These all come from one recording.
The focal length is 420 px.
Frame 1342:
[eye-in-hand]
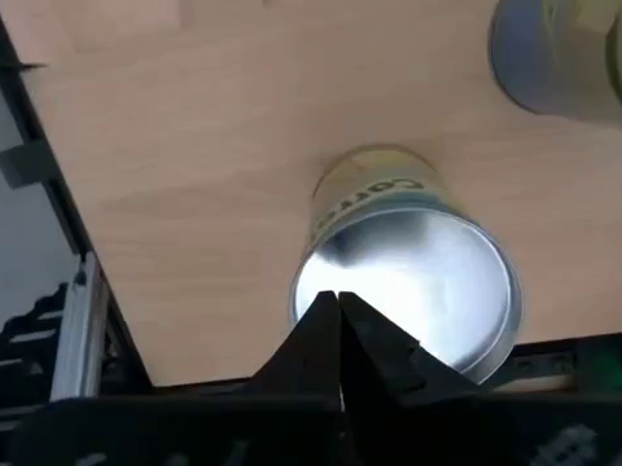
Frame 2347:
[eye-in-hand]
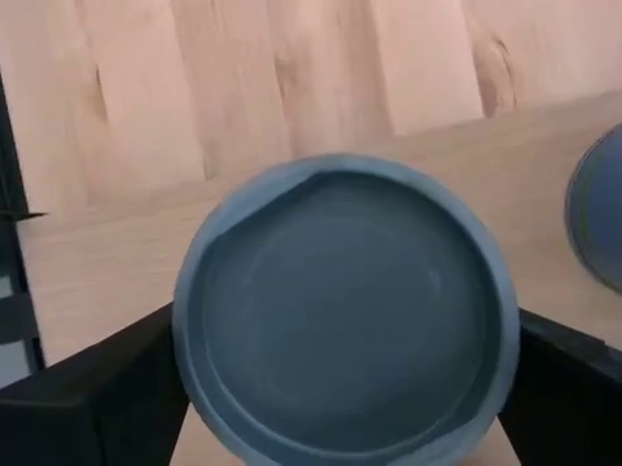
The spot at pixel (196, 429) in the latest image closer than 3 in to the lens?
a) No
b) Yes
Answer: a)
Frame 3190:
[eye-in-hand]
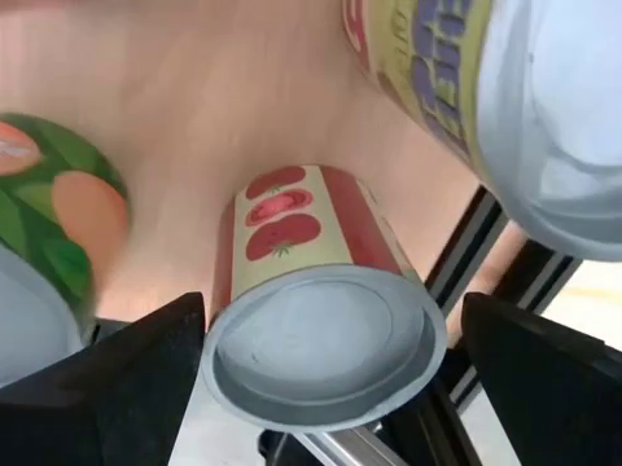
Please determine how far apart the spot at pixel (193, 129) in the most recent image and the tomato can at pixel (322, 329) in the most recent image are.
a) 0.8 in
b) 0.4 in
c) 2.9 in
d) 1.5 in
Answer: c)
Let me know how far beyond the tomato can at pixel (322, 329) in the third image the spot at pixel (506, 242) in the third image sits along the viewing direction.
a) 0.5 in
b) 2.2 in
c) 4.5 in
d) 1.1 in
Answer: c)
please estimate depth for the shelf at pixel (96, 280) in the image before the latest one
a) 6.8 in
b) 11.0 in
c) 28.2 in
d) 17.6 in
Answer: a)
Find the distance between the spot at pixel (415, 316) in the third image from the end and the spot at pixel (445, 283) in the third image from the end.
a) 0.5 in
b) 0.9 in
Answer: a)
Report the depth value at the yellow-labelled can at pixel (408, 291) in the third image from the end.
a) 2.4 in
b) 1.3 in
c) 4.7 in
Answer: c)
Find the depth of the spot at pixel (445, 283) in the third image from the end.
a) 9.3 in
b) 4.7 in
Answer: b)
